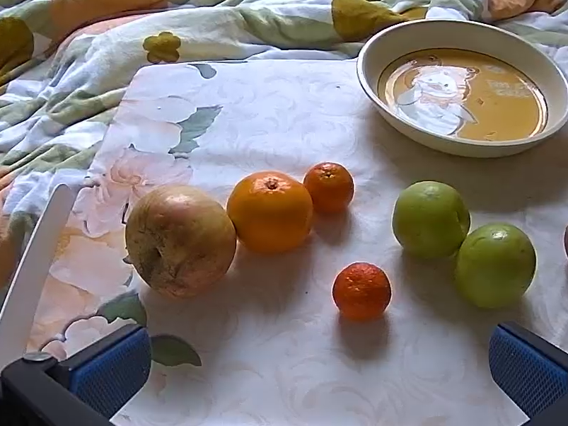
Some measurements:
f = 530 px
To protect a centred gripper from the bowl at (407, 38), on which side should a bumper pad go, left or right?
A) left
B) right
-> B
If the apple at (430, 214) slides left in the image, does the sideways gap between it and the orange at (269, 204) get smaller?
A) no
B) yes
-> B
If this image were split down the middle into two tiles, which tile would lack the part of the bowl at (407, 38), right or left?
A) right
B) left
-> B
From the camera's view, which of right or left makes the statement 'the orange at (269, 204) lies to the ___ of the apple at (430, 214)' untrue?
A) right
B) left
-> A
